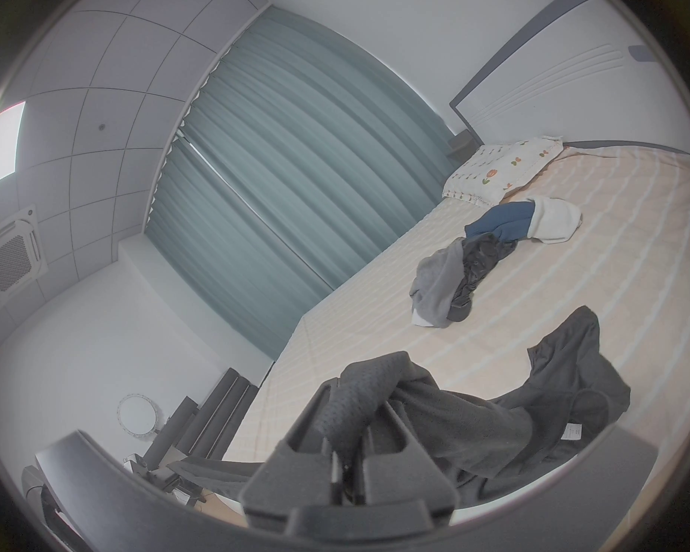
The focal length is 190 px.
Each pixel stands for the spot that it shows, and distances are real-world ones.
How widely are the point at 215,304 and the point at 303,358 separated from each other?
205.5cm

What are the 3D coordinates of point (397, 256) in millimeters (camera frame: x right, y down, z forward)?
(293, -108, 1059)

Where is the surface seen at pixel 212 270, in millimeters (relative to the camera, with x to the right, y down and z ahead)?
(-1618, -67, 2067)

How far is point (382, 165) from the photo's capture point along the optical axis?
138.6 centimetres

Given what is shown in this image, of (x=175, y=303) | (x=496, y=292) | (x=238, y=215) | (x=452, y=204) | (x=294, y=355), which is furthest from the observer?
(x=175, y=303)

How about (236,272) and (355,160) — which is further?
(236,272)

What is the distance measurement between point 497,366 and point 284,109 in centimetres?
201.4

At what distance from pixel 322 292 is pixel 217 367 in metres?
1.805

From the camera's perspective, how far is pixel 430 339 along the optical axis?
441 mm

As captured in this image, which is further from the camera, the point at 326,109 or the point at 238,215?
the point at 238,215

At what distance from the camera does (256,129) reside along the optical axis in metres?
1.367

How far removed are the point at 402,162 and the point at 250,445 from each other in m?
1.976

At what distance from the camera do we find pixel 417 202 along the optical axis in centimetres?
145.9

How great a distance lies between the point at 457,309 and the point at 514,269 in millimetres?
177

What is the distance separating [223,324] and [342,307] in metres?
2.173

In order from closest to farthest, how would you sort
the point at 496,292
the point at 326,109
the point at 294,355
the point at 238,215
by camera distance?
the point at 496,292 → the point at 294,355 → the point at 326,109 → the point at 238,215

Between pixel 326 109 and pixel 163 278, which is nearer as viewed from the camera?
pixel 326 109

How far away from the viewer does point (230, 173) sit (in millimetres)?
1556

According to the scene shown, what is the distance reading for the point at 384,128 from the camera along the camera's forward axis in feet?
4.157

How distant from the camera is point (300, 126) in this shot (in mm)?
1331

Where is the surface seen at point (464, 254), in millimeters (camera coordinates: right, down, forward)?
(302, -55, 439)

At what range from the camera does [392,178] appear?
1418mm

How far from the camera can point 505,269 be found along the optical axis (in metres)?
0.400
